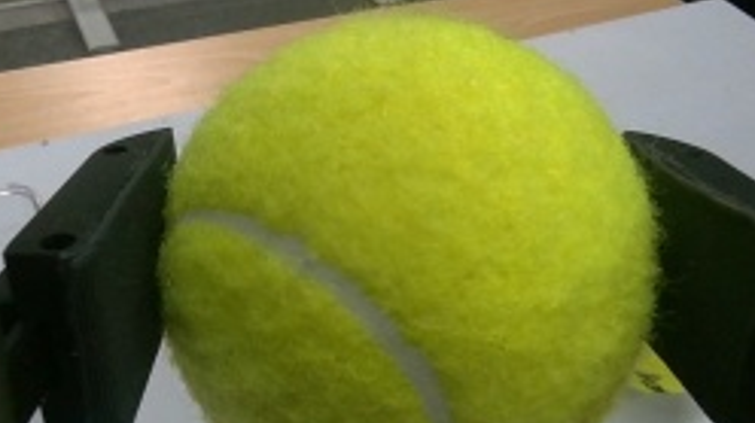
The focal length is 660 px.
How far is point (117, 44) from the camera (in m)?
1.51
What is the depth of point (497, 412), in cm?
7.9
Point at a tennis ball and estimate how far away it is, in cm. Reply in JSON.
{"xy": [409, 263], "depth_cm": 7.5}
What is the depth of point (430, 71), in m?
0.08
